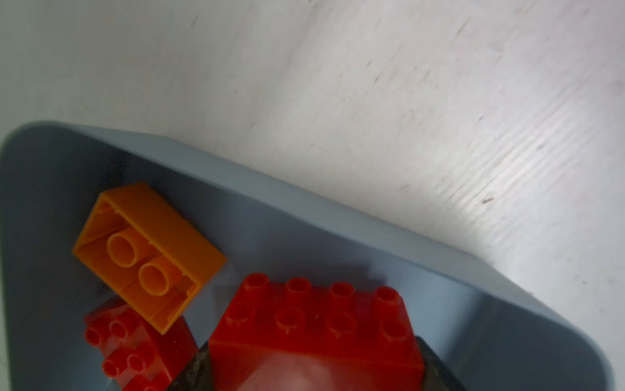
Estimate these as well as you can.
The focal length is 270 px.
The estimated distance from the surface at (598, 14) to the surface at (38, 326) is twenty-three centimetres.
The z-distance from the camera to the surface at (598, 14) is eight centimetres.
Along the camera's viewing axis, the surface at (206, 327) is fourteen centimetres out.
As far as I can tell, the surface at (619, 185) is nine centimetres from the camera.
The distance from the camera to the surface at (369, 346) is eight centimetres.
The surface at (597, 199) is at a depth of nine centimetres.
